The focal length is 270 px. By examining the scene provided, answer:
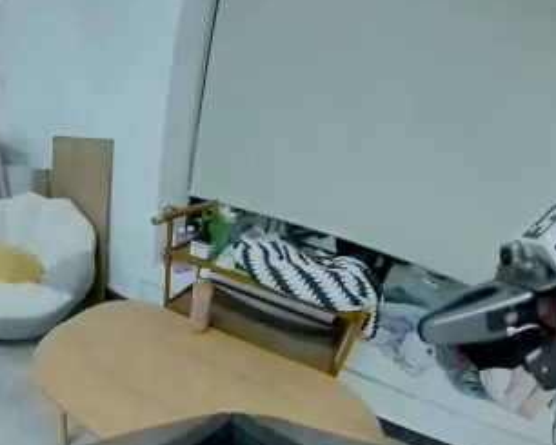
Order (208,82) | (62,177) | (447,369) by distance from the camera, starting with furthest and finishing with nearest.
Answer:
(62,177)
(208,82)
(447,369)

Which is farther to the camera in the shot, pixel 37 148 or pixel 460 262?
pixel 37 148

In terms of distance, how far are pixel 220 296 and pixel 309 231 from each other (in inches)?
21.50

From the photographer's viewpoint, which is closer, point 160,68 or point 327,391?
point 327,391

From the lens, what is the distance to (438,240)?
3.605 feet

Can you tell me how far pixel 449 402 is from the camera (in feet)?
3.240

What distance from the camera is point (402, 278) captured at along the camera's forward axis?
4.627ft

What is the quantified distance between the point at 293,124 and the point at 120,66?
0.923 meters

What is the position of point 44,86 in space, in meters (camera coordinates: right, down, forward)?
(-1.539, -1.044, 1.470)

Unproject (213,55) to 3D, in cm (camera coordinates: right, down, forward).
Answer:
(-28.9, -84.0, 128.8)

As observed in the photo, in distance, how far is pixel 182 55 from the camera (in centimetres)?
117.0

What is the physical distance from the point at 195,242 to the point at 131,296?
0.890 m

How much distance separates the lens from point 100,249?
1435 mm

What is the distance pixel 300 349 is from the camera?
931 mm

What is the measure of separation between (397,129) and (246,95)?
672 millimetres

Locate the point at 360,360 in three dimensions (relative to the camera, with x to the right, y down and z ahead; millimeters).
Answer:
(388, 599, 1121)

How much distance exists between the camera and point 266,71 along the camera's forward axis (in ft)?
4.012

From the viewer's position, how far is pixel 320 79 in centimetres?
115.9

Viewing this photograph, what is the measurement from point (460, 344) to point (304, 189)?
1074 millimetres

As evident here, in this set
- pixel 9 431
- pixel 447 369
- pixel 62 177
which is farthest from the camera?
pixel 62 177

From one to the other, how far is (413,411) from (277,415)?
862mm

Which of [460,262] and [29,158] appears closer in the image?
[460,262]

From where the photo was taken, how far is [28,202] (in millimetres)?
1300
